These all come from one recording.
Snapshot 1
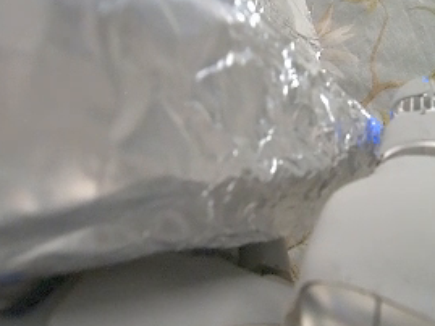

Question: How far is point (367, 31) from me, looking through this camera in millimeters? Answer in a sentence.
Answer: The depth is 535 mm.

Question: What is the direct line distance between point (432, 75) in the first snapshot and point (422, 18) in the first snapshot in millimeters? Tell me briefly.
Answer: ~79 mm

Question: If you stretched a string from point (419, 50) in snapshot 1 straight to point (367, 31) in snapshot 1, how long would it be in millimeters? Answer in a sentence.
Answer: The distance is about 79 mm.

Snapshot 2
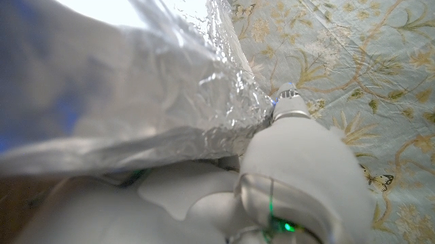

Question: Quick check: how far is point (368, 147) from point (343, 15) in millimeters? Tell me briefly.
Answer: 390 mm

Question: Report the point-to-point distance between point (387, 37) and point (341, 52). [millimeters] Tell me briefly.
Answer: Just about 118 mm.

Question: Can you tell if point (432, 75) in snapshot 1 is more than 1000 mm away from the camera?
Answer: No.

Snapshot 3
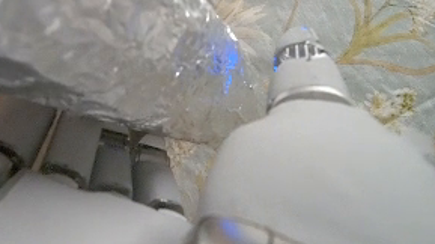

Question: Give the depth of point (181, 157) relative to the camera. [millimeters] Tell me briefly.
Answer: Close to 560 mm.

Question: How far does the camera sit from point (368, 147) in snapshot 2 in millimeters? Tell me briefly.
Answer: 424 mm, roughly.

